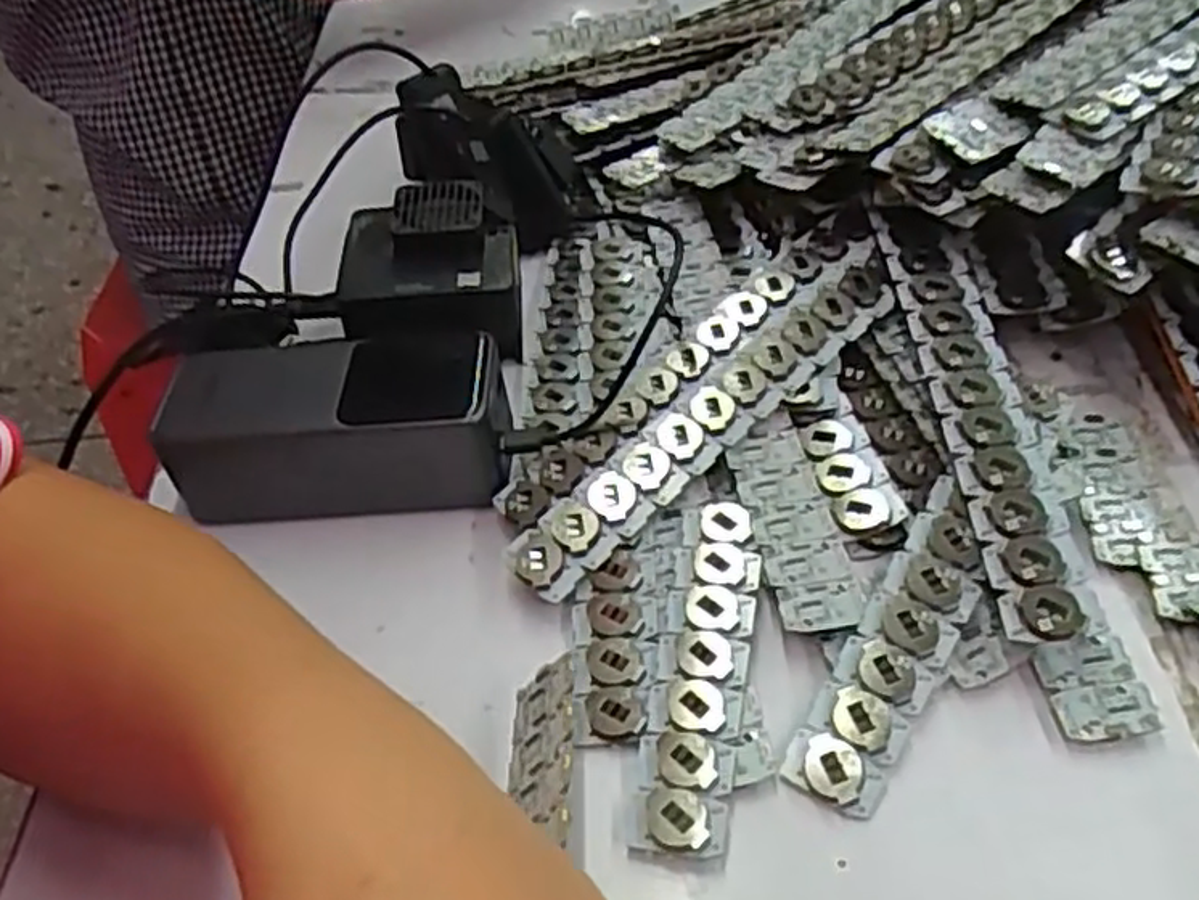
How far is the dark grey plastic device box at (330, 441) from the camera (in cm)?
40.4
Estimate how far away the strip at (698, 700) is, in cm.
33.6
